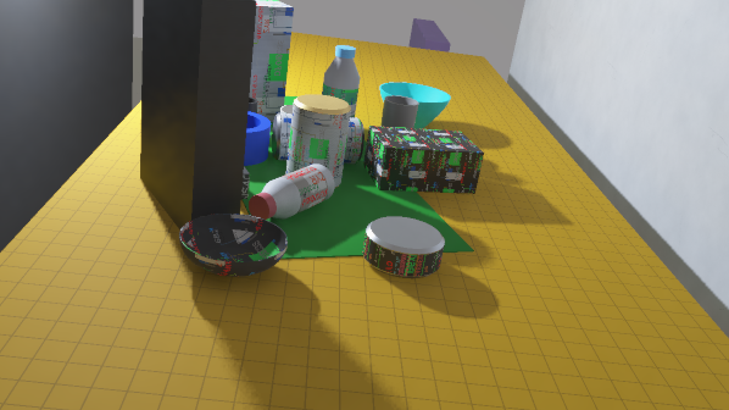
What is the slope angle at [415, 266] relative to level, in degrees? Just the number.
90
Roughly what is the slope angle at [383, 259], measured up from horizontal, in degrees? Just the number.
90
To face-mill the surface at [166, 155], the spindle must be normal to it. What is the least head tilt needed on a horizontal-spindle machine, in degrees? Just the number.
0
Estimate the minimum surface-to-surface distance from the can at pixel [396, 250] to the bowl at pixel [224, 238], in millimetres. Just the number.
88
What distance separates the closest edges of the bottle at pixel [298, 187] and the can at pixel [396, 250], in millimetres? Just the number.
91
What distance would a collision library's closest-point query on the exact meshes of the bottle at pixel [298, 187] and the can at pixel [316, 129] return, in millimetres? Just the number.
11
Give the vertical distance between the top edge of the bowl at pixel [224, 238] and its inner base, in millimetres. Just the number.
28
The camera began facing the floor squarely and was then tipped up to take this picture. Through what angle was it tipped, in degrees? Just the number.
67
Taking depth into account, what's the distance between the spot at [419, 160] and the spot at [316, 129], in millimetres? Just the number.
153
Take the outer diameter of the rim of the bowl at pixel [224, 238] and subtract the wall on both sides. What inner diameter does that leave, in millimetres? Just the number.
104
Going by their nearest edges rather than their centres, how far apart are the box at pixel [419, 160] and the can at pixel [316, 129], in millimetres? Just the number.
49
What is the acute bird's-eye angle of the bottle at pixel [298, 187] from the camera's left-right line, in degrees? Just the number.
58
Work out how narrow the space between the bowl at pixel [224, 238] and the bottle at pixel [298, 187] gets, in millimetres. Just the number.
37
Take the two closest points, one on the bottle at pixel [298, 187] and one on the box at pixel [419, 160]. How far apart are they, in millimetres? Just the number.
93
